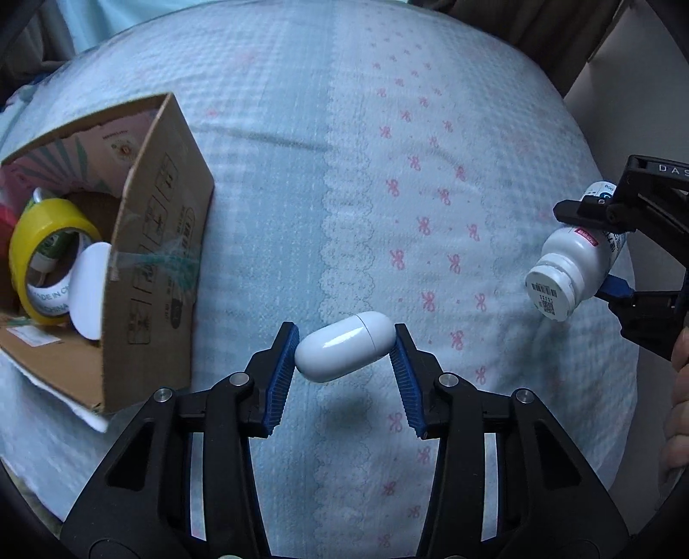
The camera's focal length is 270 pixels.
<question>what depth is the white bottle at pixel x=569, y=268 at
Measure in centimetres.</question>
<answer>10.7</answer>
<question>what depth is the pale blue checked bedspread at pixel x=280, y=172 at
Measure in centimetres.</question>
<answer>19.9</answer>
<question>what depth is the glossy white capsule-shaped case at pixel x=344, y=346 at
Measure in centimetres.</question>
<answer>9.4</answer>
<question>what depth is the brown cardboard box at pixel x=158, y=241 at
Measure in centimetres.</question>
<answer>11.4</answer>
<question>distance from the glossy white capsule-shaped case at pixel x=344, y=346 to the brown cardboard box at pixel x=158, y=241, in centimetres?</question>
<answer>10.8</answer>
